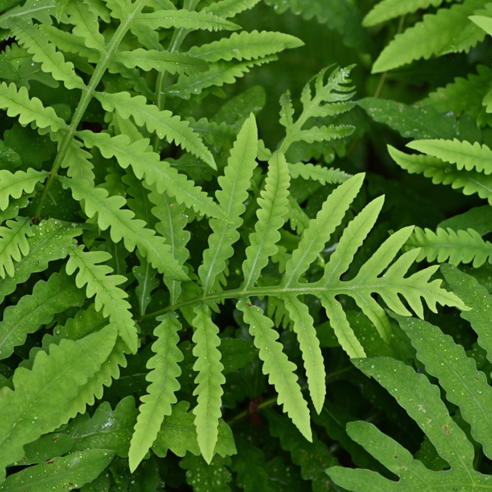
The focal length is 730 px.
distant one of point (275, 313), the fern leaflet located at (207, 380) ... Point (275, 313)
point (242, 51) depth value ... 50.8 cm
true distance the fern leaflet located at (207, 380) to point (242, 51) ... 22.7 cm
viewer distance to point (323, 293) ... 47.0 cm
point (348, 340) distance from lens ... 46.4 cm
